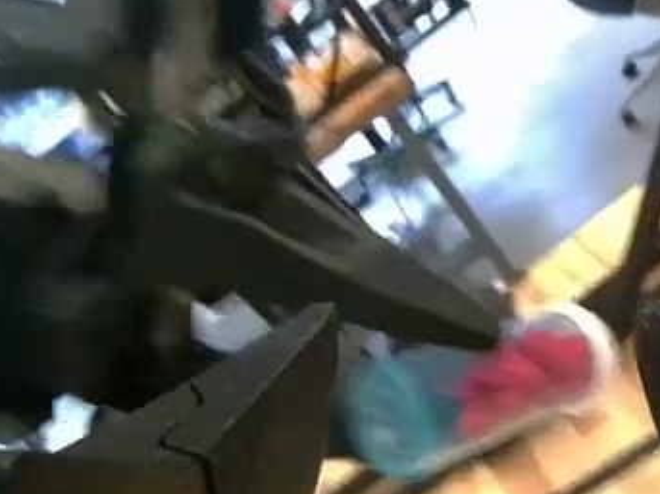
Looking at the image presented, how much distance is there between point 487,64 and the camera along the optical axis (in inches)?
138.62

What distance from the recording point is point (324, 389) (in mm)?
97

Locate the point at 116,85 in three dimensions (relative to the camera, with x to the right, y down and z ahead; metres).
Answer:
(-0.045, -0.035, 0.140)

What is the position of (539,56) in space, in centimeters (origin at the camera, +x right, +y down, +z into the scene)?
(109.7, -99.9, 310.6)

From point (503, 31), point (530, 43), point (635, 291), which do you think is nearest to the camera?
point (635, 291)

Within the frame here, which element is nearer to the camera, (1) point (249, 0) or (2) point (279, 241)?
(2) point (279, 241)

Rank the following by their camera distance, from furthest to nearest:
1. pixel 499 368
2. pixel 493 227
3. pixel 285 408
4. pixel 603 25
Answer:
1. pixel 603 25
2. pixel 493 227
3. pixel 499 368
4. pixel 285 408

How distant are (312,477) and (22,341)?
0.265ft

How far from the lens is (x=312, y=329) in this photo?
9.5cm

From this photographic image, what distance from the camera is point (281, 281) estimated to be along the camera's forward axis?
13.3cm

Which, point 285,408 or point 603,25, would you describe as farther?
point 603,25

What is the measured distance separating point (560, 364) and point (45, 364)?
11.0cm

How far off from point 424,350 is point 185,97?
77 mm

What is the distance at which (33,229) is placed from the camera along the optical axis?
0.140 m

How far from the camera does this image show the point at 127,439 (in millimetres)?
65

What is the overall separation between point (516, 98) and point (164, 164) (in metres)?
3.066

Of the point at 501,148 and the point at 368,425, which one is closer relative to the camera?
the point at 368,425

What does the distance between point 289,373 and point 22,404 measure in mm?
95

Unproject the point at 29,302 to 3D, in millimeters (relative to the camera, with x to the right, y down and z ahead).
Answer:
(-62, 11, 142)

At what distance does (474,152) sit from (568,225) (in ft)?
3.020

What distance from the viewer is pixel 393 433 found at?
0.128m

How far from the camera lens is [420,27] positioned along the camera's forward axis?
1.853 m

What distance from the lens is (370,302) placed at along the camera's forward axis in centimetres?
12.9
